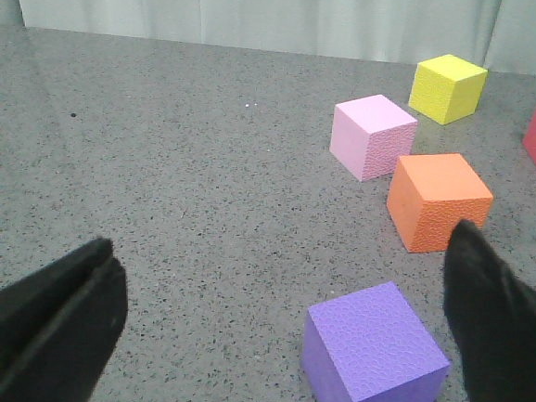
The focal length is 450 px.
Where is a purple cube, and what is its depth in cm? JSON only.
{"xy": [376, 355], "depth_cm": 24.9}
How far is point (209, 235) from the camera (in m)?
0.395
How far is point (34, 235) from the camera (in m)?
0.384
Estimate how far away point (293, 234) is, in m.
0.402
